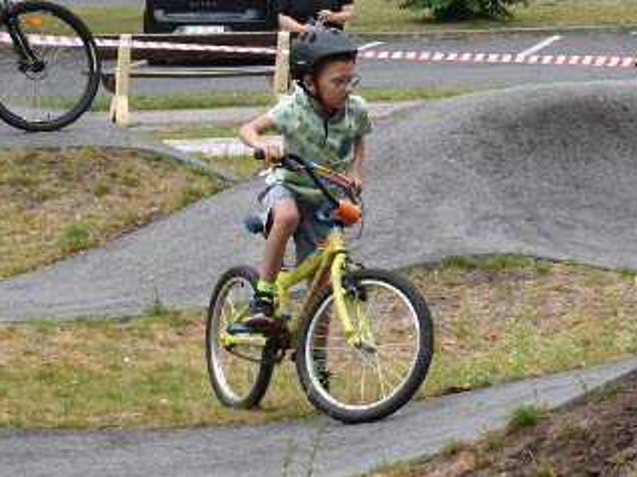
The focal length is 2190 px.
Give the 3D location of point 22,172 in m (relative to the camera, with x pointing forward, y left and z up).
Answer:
(15.37, 2.03, 0.45)

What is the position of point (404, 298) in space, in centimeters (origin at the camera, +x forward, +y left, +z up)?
(876, -34, -24)

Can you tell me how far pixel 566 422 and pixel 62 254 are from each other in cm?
797

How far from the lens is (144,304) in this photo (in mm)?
12868

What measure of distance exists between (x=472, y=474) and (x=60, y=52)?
908 cm

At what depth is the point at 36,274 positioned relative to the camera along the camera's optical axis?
1408cm

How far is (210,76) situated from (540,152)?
40.4ft

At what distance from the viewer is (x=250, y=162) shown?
17191mm

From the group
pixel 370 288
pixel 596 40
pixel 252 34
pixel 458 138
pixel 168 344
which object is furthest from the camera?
pixel 596 40

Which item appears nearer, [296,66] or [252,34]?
[296,66]

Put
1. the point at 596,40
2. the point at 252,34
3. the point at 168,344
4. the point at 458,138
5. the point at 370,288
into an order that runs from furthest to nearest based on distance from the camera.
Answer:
1. the point at 596,40
2. the point at 252,34
3. the point at 458,138
4. the point at 168,344
5. the point at 370,288

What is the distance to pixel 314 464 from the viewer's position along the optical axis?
8185 millimetres

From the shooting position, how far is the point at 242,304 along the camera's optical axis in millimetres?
9775

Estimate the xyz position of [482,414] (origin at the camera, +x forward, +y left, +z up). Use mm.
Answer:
(8458, -632, -680)

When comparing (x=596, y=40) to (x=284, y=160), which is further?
(x=596, y=40)

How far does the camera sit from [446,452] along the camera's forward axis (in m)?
7.21

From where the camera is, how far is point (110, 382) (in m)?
10.9

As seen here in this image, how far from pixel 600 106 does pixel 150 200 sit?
320 centimetres

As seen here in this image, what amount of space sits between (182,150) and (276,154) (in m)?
8.08

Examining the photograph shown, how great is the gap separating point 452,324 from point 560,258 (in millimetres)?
1295

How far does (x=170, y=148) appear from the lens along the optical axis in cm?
1644

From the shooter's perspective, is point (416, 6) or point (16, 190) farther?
point (416, 6)

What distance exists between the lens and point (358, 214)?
29.8ft
